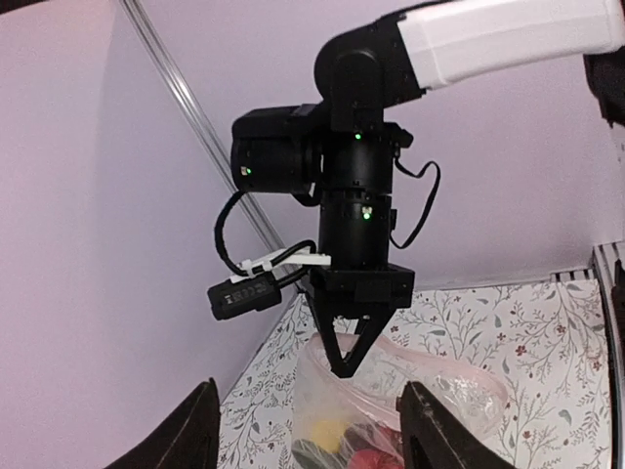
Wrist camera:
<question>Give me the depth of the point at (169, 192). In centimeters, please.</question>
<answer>around 66.0 cm</answer>
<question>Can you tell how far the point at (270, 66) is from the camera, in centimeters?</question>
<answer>around 58.3 cm</answer>
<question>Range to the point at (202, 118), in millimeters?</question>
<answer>around 718 mm</answer>
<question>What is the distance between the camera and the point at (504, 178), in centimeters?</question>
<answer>around 50.3 cm</answer>
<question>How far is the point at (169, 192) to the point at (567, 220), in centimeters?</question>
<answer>around 79.1 cm</answer>
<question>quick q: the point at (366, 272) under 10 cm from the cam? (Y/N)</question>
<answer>N</answer>
